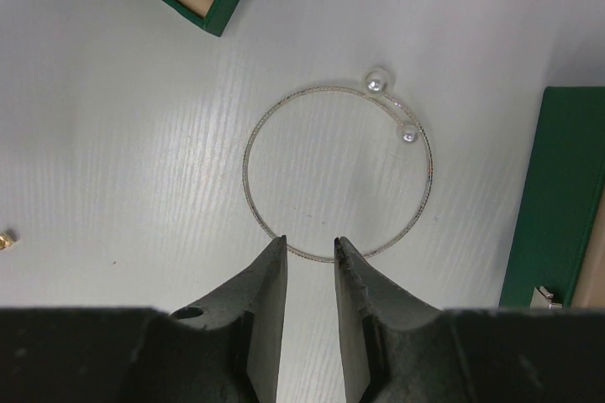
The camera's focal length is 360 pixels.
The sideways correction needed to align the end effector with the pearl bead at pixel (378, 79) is 0.036 m to the right.
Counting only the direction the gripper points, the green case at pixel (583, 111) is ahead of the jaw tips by 0.053 m.
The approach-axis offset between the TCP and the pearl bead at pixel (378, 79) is 0.089 m.
